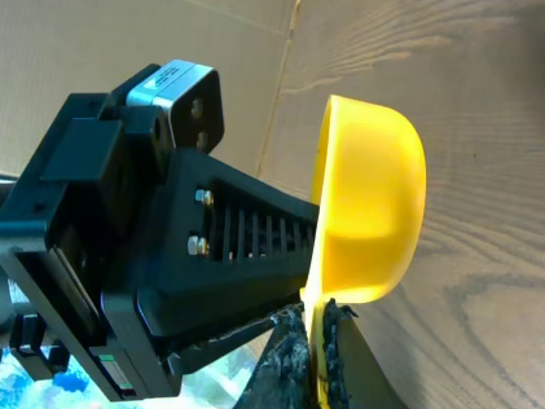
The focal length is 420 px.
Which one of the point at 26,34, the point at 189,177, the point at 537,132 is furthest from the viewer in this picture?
the point at 26,34

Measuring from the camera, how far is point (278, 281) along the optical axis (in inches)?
5.07

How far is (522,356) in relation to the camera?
247mm

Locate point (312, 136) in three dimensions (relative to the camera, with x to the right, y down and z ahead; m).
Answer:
(0.062, -0.104, 0.638)

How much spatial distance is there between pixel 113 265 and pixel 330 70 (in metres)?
0.564

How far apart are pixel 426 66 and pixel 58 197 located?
37.9 centimetres

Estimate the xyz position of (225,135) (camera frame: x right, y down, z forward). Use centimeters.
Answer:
(-9.1, -13.8, 84.3)

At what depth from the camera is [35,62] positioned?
734mm

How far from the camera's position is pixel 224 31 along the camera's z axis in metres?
0.815

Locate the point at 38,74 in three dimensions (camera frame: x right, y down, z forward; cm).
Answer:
(-39.7, -22.2, 73.8)

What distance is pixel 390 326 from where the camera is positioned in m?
0.374

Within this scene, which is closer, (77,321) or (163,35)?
(77,321)

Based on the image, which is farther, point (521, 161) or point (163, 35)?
point (163, 35)

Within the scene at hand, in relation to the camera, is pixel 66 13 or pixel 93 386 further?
pixel 93 386

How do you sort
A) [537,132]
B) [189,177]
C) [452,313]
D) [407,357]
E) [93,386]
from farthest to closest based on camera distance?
1. [93,386]
2. [407,357]
3. [452,313]
4. [537,132]
5. [189,177]

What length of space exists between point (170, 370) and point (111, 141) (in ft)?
0.248

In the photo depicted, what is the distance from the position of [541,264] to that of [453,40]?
220mm

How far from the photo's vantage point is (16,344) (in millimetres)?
127

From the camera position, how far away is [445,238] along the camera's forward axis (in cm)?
32.8

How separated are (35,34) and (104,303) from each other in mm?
776

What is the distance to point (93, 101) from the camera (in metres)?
0.135

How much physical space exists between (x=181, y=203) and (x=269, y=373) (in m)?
0.075

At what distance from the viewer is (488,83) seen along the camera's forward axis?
1.034ft
